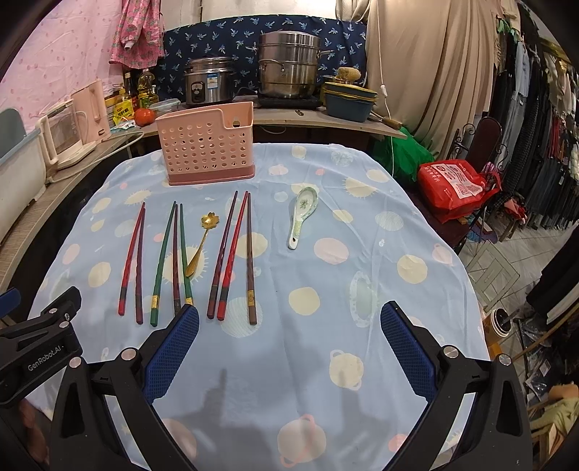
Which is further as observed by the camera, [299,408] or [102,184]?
[102,184]

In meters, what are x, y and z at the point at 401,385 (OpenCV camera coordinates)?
(0.108, 0.138, 0.167)

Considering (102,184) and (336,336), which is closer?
(336,336)

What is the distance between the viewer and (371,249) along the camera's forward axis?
11.65 inches

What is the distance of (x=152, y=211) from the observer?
13.51 inches

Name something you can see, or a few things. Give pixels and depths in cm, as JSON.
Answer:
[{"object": "red bag", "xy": [458, 185], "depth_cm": 80.3}, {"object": "gold spoon", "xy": [203, 241], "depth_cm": 29.8}, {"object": "rice cooker", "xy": [208, 80], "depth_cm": 76.4}, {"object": "pink perforated utensil holder", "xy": [208, 145], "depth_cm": 36.5}, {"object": "white ceramic spoon", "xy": [302, 216], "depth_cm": 34.3}]

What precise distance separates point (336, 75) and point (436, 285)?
3.636 feet

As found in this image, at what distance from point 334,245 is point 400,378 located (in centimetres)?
18.7

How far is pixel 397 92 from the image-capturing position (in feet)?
3.096

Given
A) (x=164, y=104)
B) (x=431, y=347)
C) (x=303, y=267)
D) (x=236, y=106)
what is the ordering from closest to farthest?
1. (x=431, y=347)
2. (x=303, y=267)
3. (x=236, y=106)
4. (x=164, y=104)

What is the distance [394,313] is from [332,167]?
423mm

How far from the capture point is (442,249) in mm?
284

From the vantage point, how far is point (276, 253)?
0.942ft

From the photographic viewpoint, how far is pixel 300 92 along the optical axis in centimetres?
81.8

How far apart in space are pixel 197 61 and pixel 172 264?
992 millimetres

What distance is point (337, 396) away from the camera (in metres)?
0.165

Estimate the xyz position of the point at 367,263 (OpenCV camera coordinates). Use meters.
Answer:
(0.098, 0.025, 0.279)

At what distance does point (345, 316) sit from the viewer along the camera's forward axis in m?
0.227
